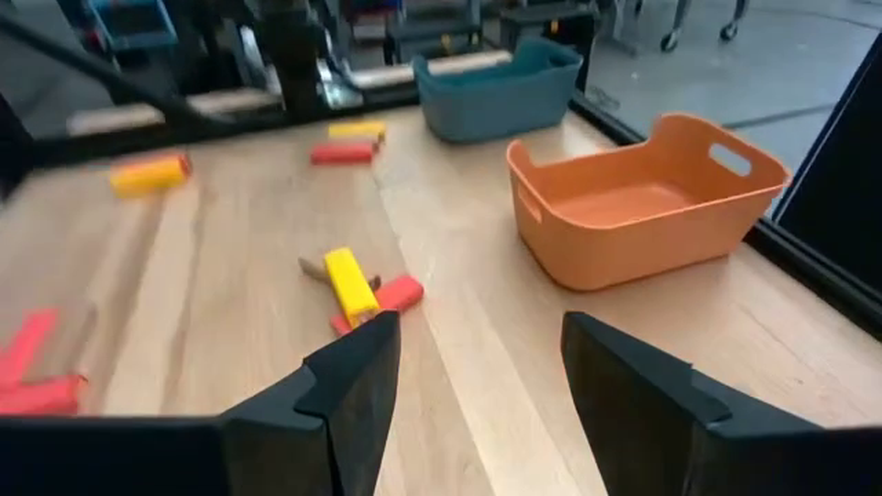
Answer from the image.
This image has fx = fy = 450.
[INFO] the yellow bar at pixel 356,296 forward distance from tips along the tool axis: 8.1 inches
[INFO] the orange bin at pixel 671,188 lateral offset from jaws: right 8.7 inches
[INFO] measured depth of the orange bin: 17.8 inches
[INFO] end effector lateral offset to the yellow bar at pixel 356,296: left 3.0 inches
